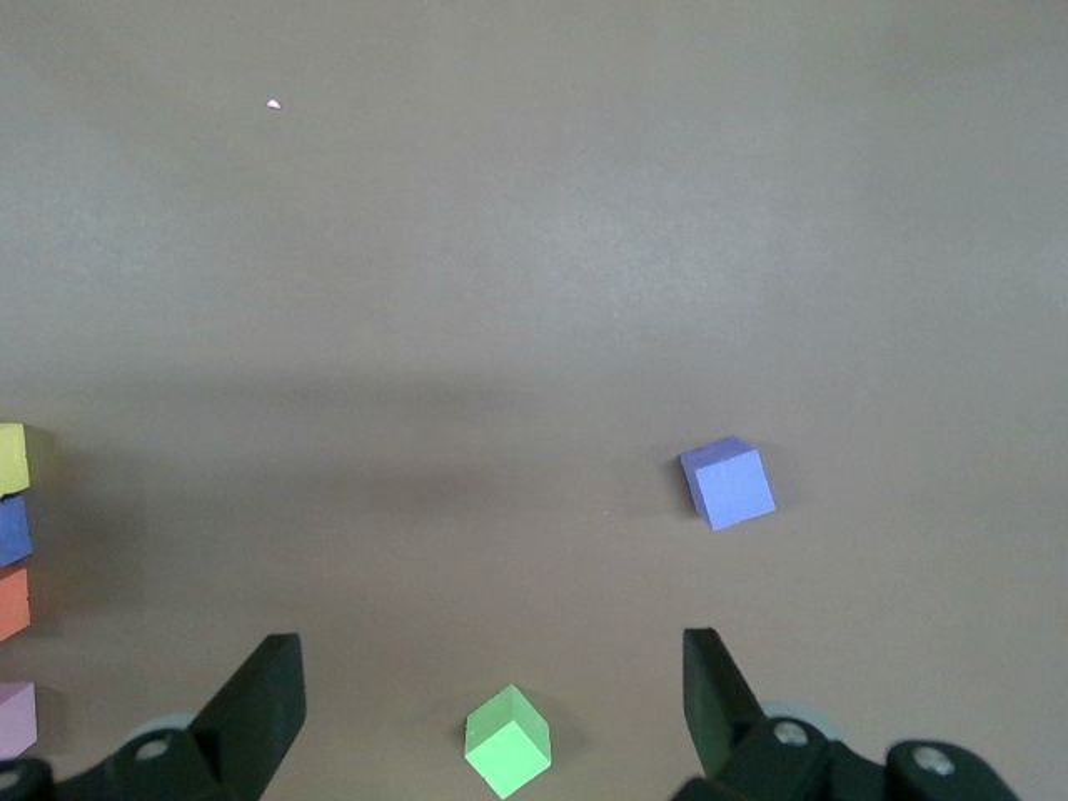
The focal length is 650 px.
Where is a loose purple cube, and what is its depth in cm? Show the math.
Location: (726, 483)
Opposite edges: (715, 443), (741, 521)
Size in pixels = sqrt((741 - 715)^2 + (521 - 443)^2) = 82 px
True size: about 7.4 cm
Depth = focal length * true size / size in pixels = 650 * 7.4 / 82 = 58.7 cm
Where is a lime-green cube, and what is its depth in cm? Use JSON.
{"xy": [506, 741], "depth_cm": 60.0}
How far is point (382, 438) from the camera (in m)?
0.614
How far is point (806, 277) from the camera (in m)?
0.598
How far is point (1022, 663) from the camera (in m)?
0.658
